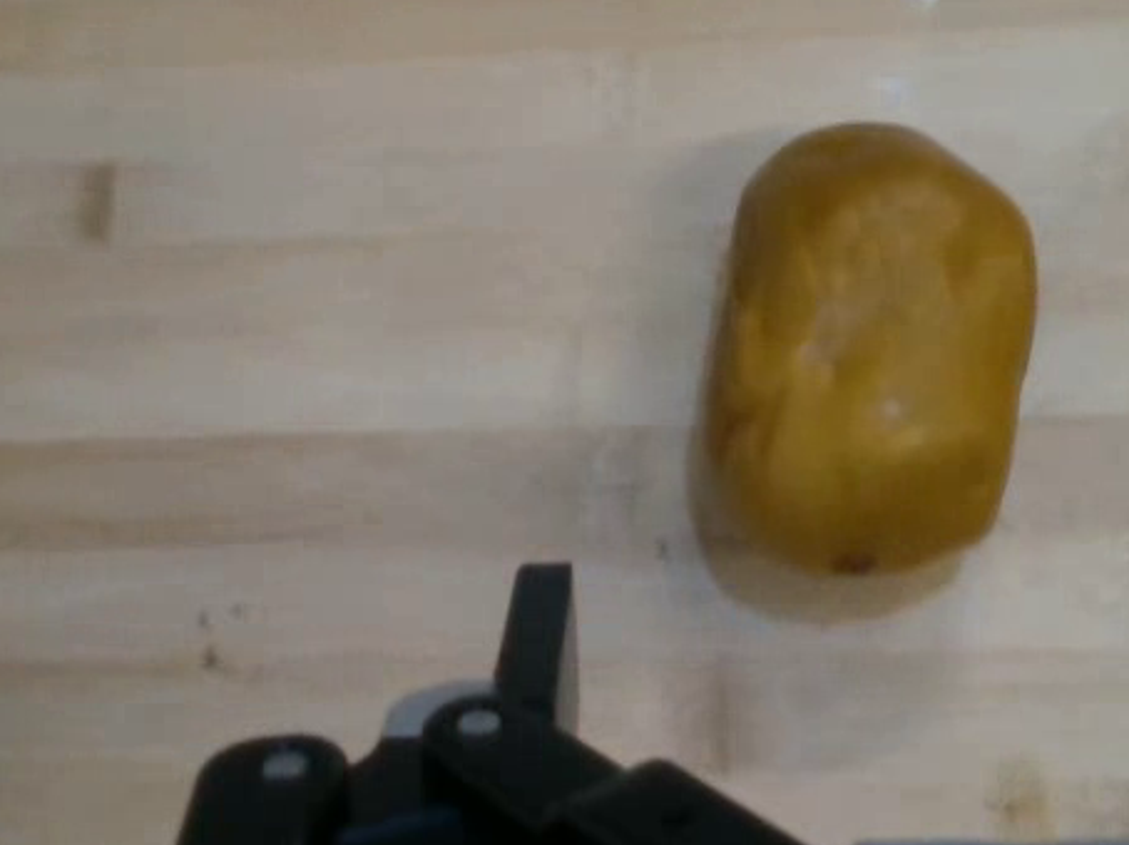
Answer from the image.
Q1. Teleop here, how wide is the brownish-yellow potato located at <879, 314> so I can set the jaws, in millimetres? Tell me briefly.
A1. The brownish-yellow potato located at <879, 314> is approximately 56 mm in width.

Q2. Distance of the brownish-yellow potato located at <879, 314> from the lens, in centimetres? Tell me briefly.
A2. In camera coordinates, the brownish-yellow potato located at <879, 314> has a depth of 26.9 cm.

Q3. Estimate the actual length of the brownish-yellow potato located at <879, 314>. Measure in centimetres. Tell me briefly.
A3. At its longest, the brownish-yellow potato located at <879, 314> measures roughly 8.6 cm.

